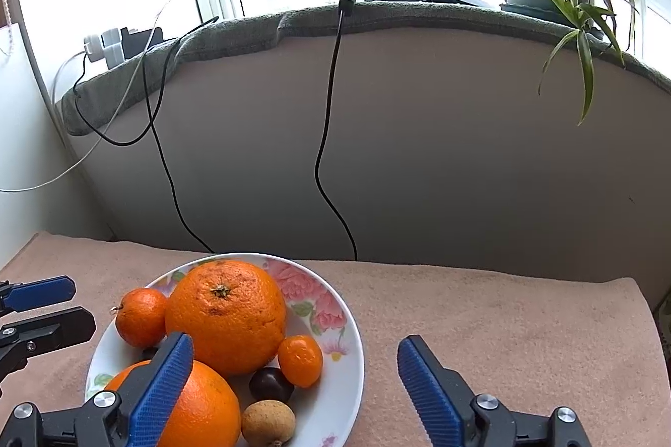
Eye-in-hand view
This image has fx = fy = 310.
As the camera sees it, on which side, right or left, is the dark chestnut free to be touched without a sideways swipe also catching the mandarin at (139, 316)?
right
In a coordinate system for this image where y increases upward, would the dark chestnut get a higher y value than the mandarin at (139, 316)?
no
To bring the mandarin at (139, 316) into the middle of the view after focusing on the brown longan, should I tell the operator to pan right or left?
left
